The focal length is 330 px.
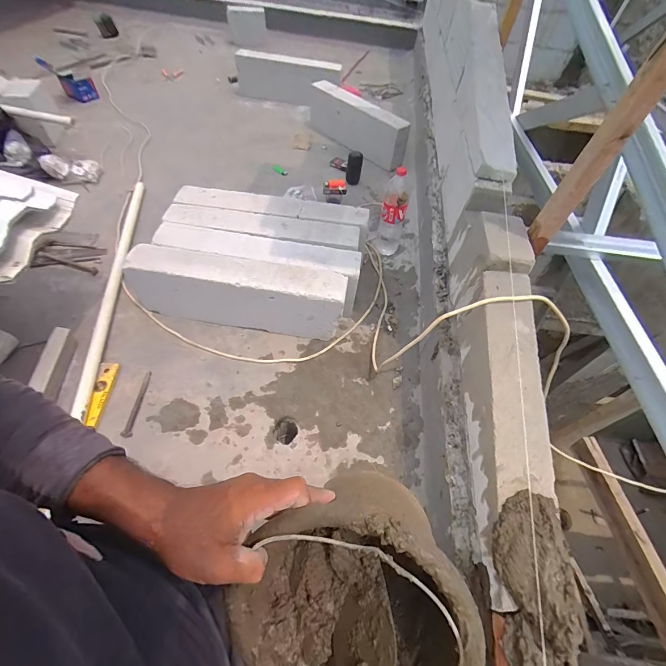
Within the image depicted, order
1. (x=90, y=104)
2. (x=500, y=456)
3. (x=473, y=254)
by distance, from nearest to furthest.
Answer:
(x=500, y=456)
(x=473, y=254)
(x=90, y=104)

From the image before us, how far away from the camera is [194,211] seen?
1.020 meters

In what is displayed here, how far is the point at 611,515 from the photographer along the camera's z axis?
1.326 m

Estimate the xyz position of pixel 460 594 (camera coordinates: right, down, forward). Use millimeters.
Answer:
(108, 220, 281)

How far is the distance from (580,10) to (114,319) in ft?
5.958

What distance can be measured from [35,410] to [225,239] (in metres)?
0.747

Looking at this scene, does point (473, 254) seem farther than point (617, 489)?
No

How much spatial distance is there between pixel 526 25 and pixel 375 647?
2095 millimetres

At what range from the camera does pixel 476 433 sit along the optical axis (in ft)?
2.055

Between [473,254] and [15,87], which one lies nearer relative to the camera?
[473,254]

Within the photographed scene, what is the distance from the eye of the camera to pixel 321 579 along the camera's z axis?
1.261 feet

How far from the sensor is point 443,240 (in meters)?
1.037

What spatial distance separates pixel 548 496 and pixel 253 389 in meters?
0.687

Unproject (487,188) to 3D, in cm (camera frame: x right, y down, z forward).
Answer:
(39.1, -36.7, 84.4)

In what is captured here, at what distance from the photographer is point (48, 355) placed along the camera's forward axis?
872mm

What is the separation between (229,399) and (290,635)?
22.98 inches

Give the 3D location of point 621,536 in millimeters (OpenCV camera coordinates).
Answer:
(1122, 793, 1297)

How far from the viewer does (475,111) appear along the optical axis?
0.948 metres

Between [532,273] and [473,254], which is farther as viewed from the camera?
[532,273]

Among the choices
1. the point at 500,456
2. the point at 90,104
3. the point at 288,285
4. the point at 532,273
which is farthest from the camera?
the point at 532,273

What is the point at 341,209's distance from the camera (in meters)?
1.089

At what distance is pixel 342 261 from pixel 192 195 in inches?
21.38

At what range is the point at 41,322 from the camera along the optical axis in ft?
3.116
